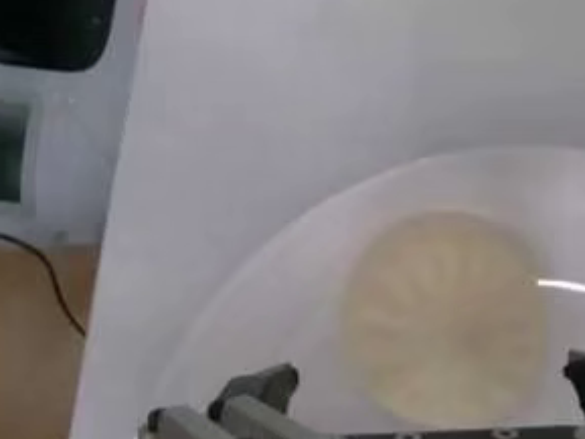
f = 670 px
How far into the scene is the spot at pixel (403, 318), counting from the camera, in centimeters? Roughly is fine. The camera is 26 cm from the spot at pixel (403, 318).
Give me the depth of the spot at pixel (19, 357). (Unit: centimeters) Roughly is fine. Somewhere near 107 cm.
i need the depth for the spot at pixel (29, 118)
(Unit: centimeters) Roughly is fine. The camera is 85 cm from the spot at pixel (29, 118).
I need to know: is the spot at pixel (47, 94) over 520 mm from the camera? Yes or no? yes
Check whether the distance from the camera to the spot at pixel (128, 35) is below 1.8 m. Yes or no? yes
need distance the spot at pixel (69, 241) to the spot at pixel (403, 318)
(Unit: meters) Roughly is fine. The distance is about 0.70 m.
